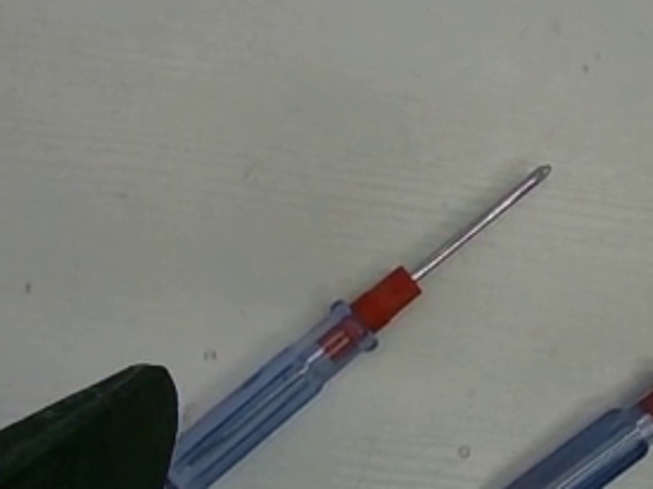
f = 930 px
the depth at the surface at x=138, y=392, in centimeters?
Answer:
14.2 cm
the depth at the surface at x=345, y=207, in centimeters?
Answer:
31.7 cm
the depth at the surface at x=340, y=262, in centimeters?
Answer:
31.6 cm
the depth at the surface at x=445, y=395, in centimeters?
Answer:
31.5 cm
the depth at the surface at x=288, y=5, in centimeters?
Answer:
32.0 cm
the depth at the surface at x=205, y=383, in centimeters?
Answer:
31.3 cm
